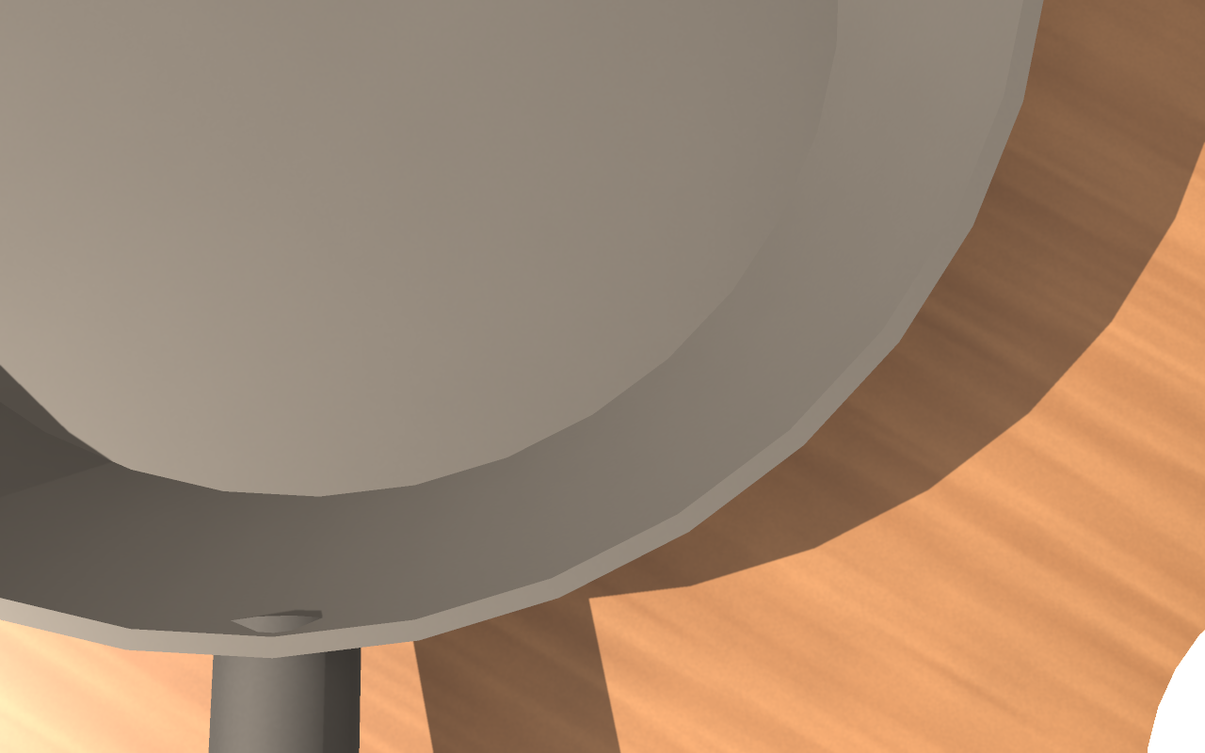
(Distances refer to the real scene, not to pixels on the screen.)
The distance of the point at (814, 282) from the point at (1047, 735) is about 86 millimetres.
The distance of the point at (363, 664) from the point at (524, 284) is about 70 millimetres.
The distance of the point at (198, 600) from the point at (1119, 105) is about 180 millimetres.
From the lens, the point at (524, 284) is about 293 millimetres away.
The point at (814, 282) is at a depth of 273 millimetres.
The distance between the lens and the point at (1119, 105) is 302 millimetres.
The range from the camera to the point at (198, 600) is 251 millimetres.
